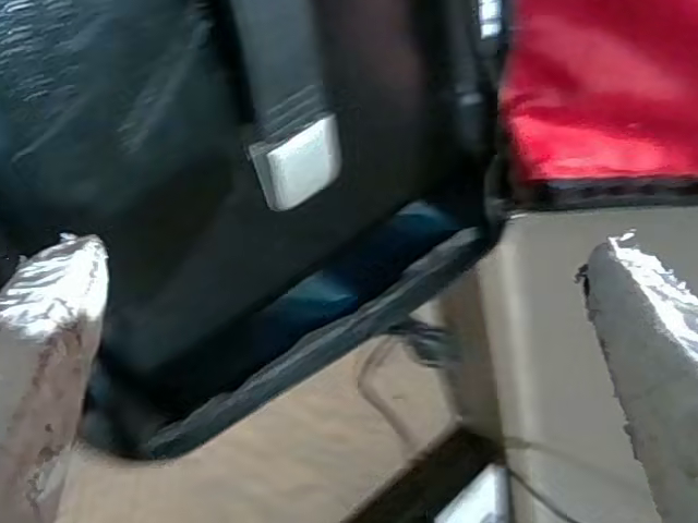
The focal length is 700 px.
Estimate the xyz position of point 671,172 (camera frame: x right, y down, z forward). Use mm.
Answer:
(126, -34, 289)

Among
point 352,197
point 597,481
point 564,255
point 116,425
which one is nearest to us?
point 116,425

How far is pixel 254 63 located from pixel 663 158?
0.167 metres

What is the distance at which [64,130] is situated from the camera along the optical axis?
20.3 cm

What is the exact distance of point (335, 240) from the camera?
11.27 inches

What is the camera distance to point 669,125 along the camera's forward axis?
0.282m

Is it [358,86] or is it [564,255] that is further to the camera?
[564,255]

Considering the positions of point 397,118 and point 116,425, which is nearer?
point 116,425

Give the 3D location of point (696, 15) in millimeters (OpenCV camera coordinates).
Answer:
(119, -84, 257)

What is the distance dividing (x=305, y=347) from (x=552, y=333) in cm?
30.1

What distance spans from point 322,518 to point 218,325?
0.400 metres

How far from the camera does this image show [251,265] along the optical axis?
0.265 metres

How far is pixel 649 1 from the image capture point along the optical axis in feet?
0.859

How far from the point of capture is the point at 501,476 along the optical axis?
2.109ft

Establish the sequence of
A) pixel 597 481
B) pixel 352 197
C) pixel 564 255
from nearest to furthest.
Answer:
pixel 352 197
pixel 564 255
pixel 597 481

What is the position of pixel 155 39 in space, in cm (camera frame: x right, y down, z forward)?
(-5.9, -6.7, 21.3)

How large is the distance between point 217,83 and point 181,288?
0.072m

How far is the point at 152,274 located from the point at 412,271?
0.105 metres

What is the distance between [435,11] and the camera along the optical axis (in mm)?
281

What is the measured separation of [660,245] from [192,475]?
1.115ft

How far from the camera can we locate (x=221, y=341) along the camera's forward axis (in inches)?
10.28

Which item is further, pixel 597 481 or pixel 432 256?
pixel 597 481

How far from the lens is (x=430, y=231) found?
0.301 meters
